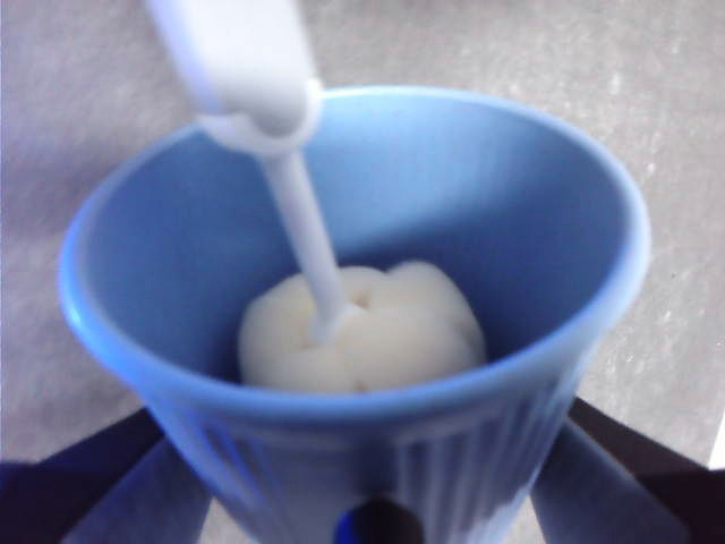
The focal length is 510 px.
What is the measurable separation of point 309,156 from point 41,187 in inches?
2.90

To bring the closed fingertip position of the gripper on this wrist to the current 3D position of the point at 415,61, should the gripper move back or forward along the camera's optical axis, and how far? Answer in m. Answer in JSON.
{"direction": "forward", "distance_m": 0.063}

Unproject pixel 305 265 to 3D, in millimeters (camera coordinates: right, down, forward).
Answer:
(-15, -1, 115)

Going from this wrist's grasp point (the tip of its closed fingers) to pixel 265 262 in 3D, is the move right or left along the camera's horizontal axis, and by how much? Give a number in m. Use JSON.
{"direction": "left", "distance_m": 0.024}

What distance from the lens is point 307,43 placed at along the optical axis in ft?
0.546

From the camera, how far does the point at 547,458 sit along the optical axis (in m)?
0.091

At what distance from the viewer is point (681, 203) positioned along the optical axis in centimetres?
40.7

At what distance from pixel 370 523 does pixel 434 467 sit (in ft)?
0.034

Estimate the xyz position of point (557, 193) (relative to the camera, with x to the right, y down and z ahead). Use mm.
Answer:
(33, -14, 90)

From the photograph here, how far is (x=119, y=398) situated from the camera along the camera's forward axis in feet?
0.517

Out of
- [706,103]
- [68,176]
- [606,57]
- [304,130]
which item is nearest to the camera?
[304,130]

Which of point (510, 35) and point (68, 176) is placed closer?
point (68, 176)

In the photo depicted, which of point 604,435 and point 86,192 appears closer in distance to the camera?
point 604,435

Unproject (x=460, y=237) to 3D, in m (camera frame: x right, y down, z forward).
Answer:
(0.020, -0.007, 0.115)

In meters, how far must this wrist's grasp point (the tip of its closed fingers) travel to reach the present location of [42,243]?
0.092

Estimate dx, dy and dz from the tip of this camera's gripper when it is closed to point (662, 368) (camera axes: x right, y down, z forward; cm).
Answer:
(27.4, 6.7, 34.9)

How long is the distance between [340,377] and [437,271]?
3.8 cm

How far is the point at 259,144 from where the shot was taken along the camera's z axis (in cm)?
10.0

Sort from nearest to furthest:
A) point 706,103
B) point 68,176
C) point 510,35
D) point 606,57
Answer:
1. point 68,176
2. point 510,35
3. point 606,57
4. point 706,103

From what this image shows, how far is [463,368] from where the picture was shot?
0.340 ft

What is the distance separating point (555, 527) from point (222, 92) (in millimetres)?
85

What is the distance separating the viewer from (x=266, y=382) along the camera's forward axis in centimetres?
10.1

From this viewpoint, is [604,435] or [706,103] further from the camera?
[706,103]

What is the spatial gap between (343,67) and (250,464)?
150 mm

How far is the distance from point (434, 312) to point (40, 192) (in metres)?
0.104

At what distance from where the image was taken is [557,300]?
9.2 centimetres

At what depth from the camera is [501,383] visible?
2.11 inches
